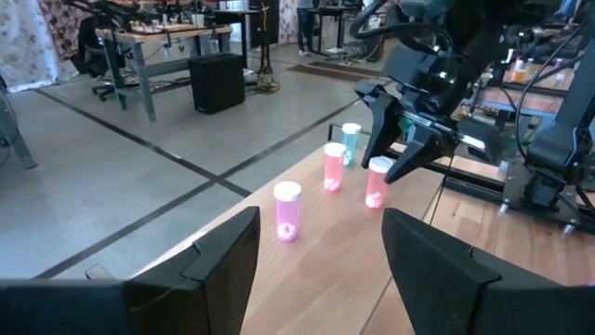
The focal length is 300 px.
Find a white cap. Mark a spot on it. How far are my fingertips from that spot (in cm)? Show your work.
Where the fingertips would meet: at (327, 222), depth ≈ 11.0 cm
White cap: at (288, 189), depth ≈ 29.8 cm
Ahead = object depth − fingertip depth = 29.8 − 11.0 = 18.8 cm
Right of the fingertips ≈ -2.1 cm
Down from the fingertips ≈ 0.0 cm
Straight-line distance = √(ahead² + right² + down²) = √(18.8² + (-2.1)² + 0.0²) = 18.9 cm
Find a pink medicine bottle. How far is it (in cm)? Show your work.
Location: (336, 149)
Edges: (334, 192), (335, 143)
Size in pixels = √((335 − 334)² + (192 − 143)²) = 49 px
Real size ≈ 6.6 cm
Distance from the camera = focal length × real size / size in pixels = 300 × 6.6 / 49 = 40.4 cm
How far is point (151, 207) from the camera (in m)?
1.940
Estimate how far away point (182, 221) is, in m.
1.829
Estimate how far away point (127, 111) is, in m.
3.416
